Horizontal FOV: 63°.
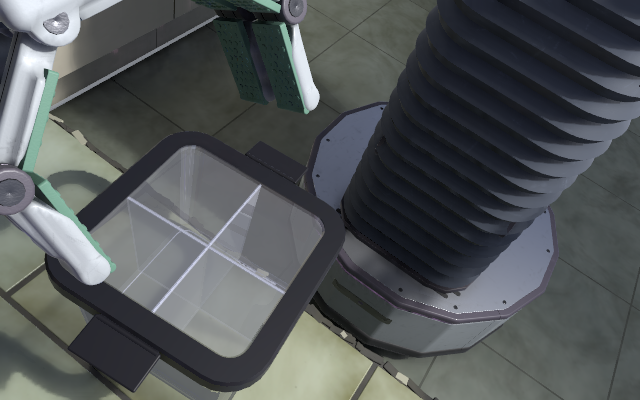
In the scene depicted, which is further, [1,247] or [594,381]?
[594,381]

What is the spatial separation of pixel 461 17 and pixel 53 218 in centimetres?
60.5

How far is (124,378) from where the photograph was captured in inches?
10.31

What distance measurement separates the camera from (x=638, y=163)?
185.4 cm

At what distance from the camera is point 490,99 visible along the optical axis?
0.703 m

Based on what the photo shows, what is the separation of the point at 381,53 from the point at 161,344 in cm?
173.0

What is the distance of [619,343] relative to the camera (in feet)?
4.458

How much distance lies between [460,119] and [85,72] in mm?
1066

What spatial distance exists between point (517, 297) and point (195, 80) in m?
1.072

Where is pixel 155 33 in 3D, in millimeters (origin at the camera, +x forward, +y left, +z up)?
(1531, 483, 489)

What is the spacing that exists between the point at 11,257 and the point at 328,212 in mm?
239

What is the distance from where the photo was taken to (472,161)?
780 mm

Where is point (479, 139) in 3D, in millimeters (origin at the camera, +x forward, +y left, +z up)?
(746, -228, 87)

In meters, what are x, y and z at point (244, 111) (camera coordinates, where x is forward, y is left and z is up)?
(1.526, 0.221, 0.259)

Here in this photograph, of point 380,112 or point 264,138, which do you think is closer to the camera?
point 380,112

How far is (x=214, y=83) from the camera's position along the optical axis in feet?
5.130

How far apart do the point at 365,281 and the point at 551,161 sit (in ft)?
1.344

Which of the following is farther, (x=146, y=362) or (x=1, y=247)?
(x=1, y=247)

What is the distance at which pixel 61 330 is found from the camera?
14.34 inches

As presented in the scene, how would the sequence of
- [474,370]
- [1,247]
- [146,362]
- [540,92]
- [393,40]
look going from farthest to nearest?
[393,40] → [474,370] → [540,92] → [1,247] → [146,362]

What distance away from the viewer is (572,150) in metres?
0.689

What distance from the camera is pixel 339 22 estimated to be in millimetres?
1917

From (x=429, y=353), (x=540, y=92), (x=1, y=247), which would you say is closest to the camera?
(x=1, y=247)
